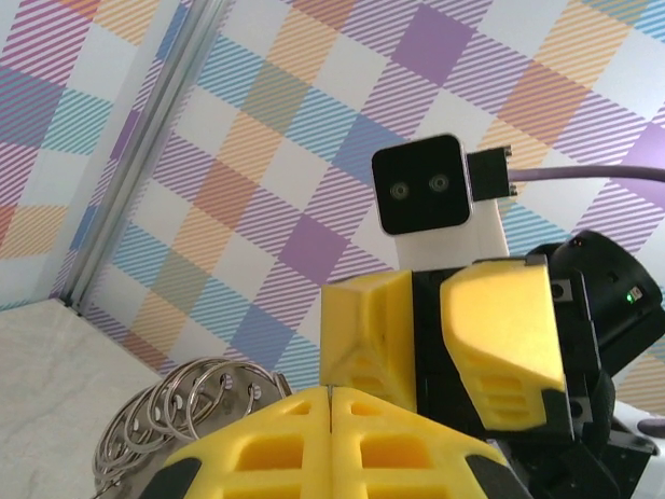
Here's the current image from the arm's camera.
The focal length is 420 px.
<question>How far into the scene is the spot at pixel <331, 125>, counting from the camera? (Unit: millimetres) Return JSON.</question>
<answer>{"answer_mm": 657}</answer>
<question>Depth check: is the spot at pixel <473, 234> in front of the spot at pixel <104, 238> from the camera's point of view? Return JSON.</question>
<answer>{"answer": true}</answer>
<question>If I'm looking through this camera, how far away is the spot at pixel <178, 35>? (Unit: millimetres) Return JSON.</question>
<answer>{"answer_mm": 658}</answer>
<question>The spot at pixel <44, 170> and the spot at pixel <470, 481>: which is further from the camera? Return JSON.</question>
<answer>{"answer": "spot at pixel <44, 170>"}</answer>
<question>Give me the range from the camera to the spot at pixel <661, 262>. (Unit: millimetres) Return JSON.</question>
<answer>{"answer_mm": 583}</answer>
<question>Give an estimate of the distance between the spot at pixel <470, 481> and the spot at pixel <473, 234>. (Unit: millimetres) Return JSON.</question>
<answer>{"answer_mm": 145}</answer>
